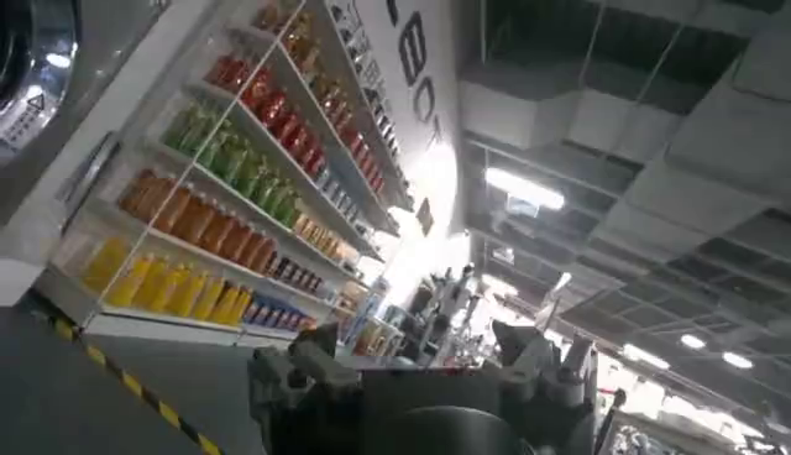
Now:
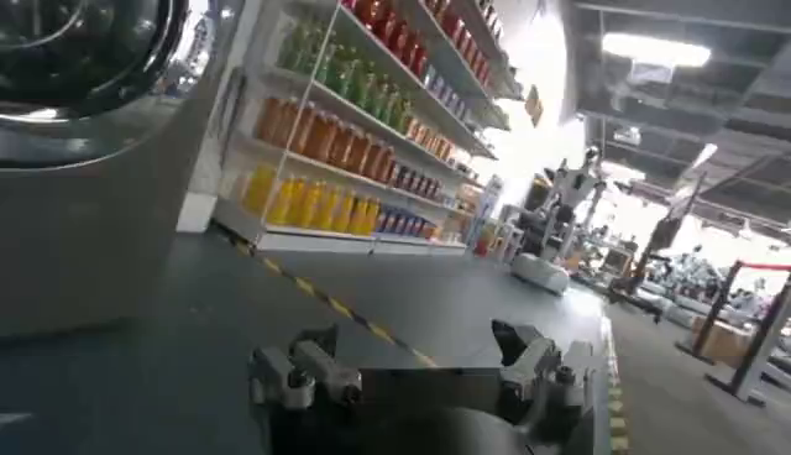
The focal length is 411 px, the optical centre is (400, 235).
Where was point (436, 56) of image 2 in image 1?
[333, 161]
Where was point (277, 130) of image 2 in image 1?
[145, 204]
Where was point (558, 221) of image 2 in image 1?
[435, 329]
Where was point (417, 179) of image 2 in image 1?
[298, 273]
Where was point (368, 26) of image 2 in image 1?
[265, 124]
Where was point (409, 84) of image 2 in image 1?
[301, 182]
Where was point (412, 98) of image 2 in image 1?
[302, 195]
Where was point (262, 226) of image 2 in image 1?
[98, 306]
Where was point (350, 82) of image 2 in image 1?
[237, 170]
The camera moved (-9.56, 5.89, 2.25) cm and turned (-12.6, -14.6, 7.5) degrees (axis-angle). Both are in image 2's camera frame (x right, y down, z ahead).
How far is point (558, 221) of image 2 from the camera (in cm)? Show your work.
In image 1: (435, 329)
Lens distortion: small
Corrected for the turn = (435, 329) rotated by (12.6, 14.6, -7.5) degrees = (550, 227)
Parallax in x = 550 - 558 = -8 px, too small to triangulate
Depth ~ 494.0 cm
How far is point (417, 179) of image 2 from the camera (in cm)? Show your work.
In image 1: (298, 273)
Lens distortion: small
Corrected for the turn = (298, 273) rotated by (12.6, 14.6, -7.5) degrees = (405, 188)
Parallax in x = 405 - 417 = -12 px
Pixels from centre = 405 - 400 = 5 px
Depth = (focal length * move right - pixels from centre * move ahead) / parallax = (411 * (-9.56) - 5 * 2.25) / (-12) = (-3929.16 - 11.25) / (-12) = -3940.41 / (-12) = 328.4 cm
